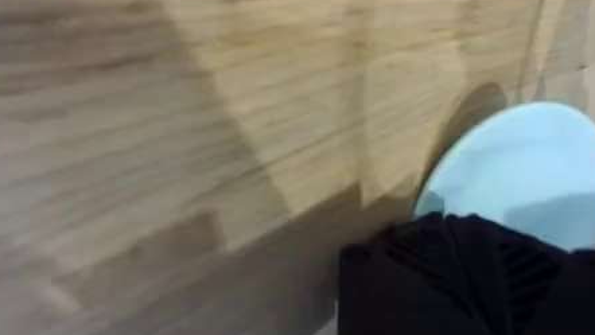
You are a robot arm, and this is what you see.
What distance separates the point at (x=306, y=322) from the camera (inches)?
Around 6.4 in
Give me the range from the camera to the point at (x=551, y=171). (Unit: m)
Around 0.207 m
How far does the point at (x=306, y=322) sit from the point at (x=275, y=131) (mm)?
Around 72 mm
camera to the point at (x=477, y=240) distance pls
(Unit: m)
Around 0.157 m
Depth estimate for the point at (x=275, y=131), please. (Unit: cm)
Around 12.4 cm
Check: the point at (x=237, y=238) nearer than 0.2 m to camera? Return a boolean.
True
